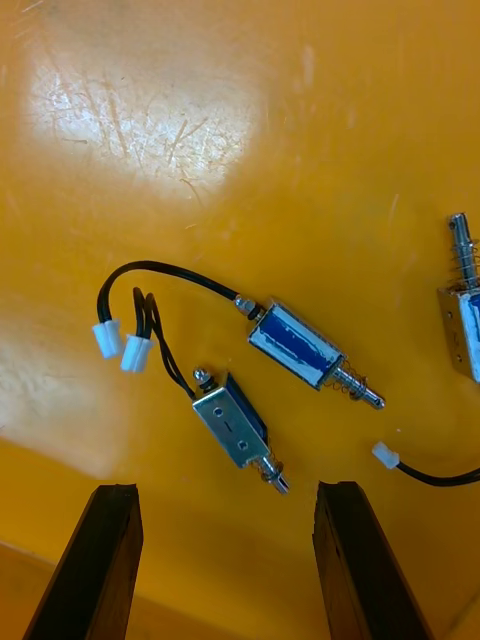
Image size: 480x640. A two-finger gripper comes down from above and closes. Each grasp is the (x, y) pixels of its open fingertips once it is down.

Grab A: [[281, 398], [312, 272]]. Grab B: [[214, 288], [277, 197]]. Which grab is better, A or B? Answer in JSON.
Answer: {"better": "A", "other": "misses"}

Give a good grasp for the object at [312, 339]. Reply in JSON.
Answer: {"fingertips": [[278, 269], [300, 398]]}

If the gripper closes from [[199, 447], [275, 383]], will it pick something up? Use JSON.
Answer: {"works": true}

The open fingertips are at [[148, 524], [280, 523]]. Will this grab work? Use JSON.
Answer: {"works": false, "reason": "misses"}

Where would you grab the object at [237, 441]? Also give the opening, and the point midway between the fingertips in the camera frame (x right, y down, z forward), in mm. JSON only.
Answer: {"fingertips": [[195, 443], [276, 382]], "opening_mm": 39, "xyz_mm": [2, 38, 144]}

